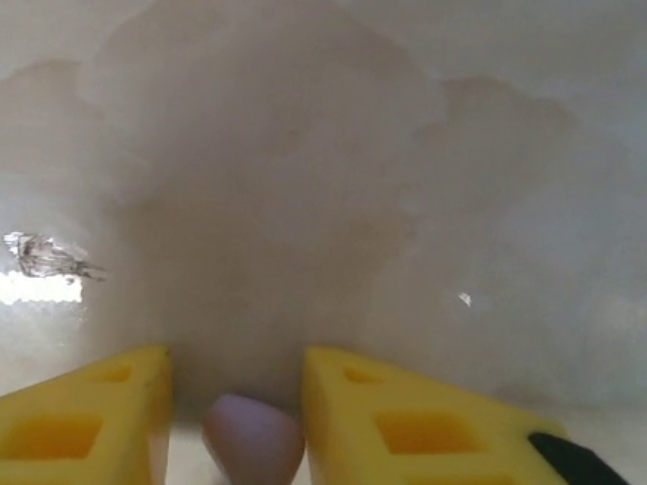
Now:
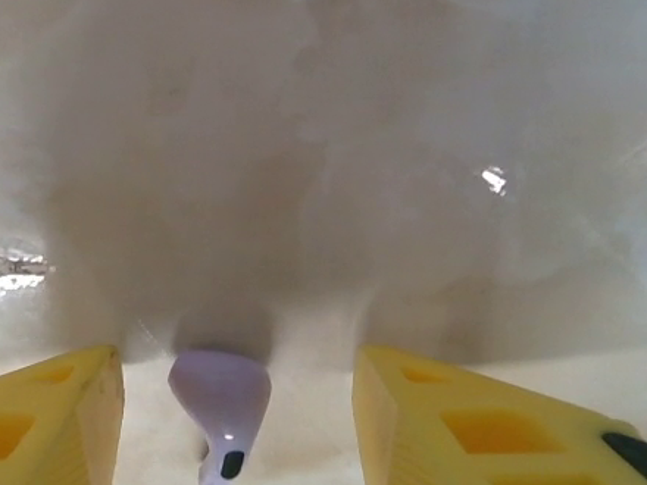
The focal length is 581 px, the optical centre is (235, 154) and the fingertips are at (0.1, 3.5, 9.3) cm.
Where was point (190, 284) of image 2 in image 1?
[246, 326]
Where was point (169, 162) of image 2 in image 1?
[266, 199]
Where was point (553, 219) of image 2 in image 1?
[616, 346]
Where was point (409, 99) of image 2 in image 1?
[512, 195]
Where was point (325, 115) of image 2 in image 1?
[430, 191]
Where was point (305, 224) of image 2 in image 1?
[379, 291]
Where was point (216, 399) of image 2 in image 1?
[248, 449]
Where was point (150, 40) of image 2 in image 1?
[286, 79]
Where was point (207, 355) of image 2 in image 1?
[246, 403]
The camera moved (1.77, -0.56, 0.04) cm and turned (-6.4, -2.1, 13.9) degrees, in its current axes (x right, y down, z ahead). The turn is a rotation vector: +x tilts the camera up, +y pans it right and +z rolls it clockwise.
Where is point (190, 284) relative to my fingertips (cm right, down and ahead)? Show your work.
Match in image 1: (246, 326)
Lens distortion: small
Corrected for the turn = (246, 326) rotated by (6.4, 2.1, -13.9) degrees = (299, 248)
Disparity in x = 299 − 190 = 109 px
Pixels from centre = 299 − 235 = 64 px
Depth = (focal length × move right − pixels from centre × move ahead) / disparity = (581 × 1.77 − 64 × 0.04) / 109 = (1028.37 − 2.56) / 109 = 1025.81 / 109 = 9.4 cm
Right of the camera = (x − centre x) × depth / focal length = (190 − 235) × 9.4 / 581 = -0.7 cm
Down from the camera = (y − centre y) × depth / focal length = (284 − 154) × 9.4 / 581 = 2.1 cm
From the fingertips = (right, down, depth) − fingertips = (-0.7, 2.1, 9.4) − (0.1, 3.5, 9.3) = (-0.8, -1.4, 0.1) cm
Between the fingers? maybe
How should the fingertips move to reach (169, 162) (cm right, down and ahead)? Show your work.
Match in image 1: (266, 199)
Lens distortion: small
Corrected for the turn = (266, 199) rotated by (6.4, 2.1, -13.9) degrees = (289, 123)
Disparity in x = 289 − 169 = 120 px
Pixels from centre = 289 − 235 = 54 px
Depth = (focal length × move right − pixels from centre × move ahead) / disparity = (581 × 1.77 − 54 × 0.04) / 120 = (1028.37 − 2.16) / 120 = 1026.21 / 120 = 8.6 cm
Right of the camera = (x − centre x) × depth / focal length = (169 − 235) × 8.6 / 581 = -1.0 cm
Down from the camera = (y − centre y) × depth / focal length = (162 − 154) × 8.6 / 581 = 0.1 cm
From the fingertips = (right, down, depth) − fingertips = (-1.0, 0.1, 8.6) − (0.1, 3.5, 9.3) = (-1.1, -3.4, -0.7) cm
Between the fingers? no
